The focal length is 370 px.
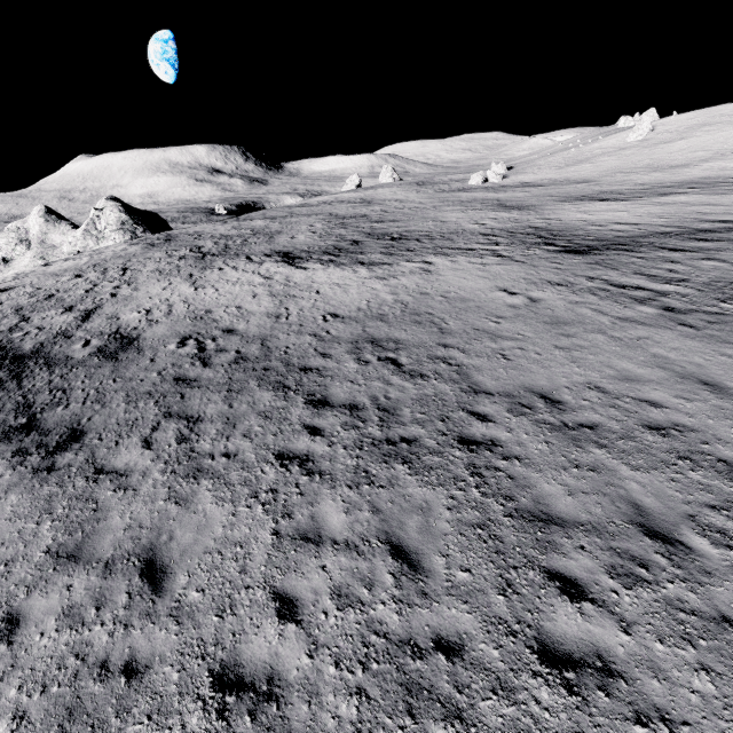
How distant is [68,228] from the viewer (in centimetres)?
4750

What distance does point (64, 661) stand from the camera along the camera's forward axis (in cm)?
498

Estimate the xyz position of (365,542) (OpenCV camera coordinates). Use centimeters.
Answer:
(-1, 297, 620)

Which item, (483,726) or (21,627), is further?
(21,627)

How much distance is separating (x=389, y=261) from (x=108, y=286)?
1845cm

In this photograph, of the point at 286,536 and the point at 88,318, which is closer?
the point at 286,536

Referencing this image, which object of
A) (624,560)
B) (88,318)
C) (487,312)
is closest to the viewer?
(624,560)

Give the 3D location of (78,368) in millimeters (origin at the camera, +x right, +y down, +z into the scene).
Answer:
(-10451, 62, 13297)

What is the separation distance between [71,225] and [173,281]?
123 feet

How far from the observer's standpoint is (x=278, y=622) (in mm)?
5191

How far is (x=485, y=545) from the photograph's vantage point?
5973 millimetres

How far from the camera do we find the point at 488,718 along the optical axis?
13.5ft

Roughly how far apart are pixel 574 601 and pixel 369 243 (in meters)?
29.2

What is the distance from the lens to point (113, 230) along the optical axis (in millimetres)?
46844

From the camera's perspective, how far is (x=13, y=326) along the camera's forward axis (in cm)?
1795

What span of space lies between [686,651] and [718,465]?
13.5 feet

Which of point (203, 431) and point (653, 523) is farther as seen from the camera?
point (203, 431)

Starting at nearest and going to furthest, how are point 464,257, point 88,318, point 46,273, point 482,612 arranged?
point 482,612, point 88,318, point 464,257, point 46,273

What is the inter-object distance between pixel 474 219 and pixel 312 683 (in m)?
39.9

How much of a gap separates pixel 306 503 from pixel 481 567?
3.27 m

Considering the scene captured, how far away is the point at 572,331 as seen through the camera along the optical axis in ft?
41.8

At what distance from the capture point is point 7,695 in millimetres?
4680

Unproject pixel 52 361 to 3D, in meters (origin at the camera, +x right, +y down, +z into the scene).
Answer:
(-12.04, -0.20, 14.03)
